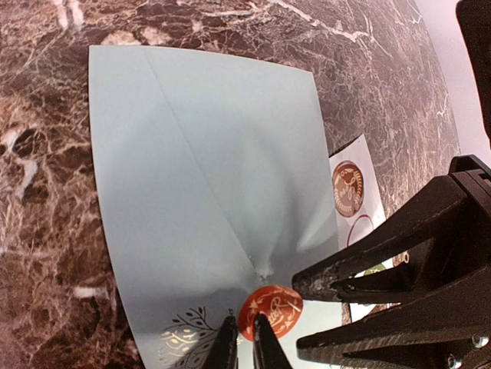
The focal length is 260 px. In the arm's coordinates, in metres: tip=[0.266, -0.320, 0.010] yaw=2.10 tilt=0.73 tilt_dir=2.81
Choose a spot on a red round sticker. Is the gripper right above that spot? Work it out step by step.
Red round sticker: pixel (277, 301)
Spot straight below the gripper: (245, 325)
Gap right in the image ≈ 0.014 m
Gap up in the image ≈ 0.007 m
Image right, in the arm's axes = (cos(yaw), sin(yaw)) = (cos(2.10), sin(2.10)) = (-0.505, 0.863)
Image up, in the arm's axes = (-sin(yaw), cos(yaw)) = (-0.863, -0.505)
Move = gap right * image right + gap up * image up = 0.014 * (-0.505, 0.863) + 0.007 * (-0.863, -0.505) = (-0.013, 0.009) m
New position = tip + move = (0.266, -0.320) + (-0.013, 0.009) = (0.253, -0.311) m
Length of the move = sqrt((-0.013)^2 + 0.009^2) = 0.016 m
Lined up (within 0.02 m)? 0.016 < 0.02, so yes
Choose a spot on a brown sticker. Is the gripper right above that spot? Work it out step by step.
Brown sticker: pixel (347, 177)
Spot straight below the gripper: (245, 325)
Gap right in the image ≈ 0.079 m
Gap up in the image ≈ 0.059 m
Image right, in the arm's axes = (cos(yaw), sin(yaw)) = (cos(2.10), sin(2.10)) = (-0.505, 0.863)
Image up, in the arm's axes = (-sin(yaw), cos(yaw)) = (-0.863, -0.505)
Move = gap right * image right + gap up * image up = 0.079 * (-0.505, 0.863) + 0.059 * (-0.863, -0.505) = (-0.091, 0.038) m
New position = tip + move = (0.266, -0.320) + (-0.091, 0.038) = (0.175, -0.282) m
Length of the move = sqrt((-0.091)^2 + 0.038^2) = 0.099 m
Lined up (within 0.02 m)? 0.099 >= 0.02, so no
